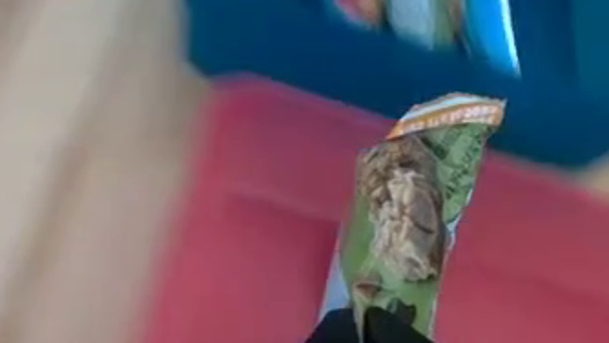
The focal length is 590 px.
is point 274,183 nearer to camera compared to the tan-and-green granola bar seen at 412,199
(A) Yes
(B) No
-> (B) No
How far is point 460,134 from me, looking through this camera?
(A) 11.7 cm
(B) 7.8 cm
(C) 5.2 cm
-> (A) 11.7 cm
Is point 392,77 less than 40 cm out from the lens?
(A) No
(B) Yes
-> (B) Yes
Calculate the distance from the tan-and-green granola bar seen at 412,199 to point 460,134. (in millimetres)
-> 17 mm
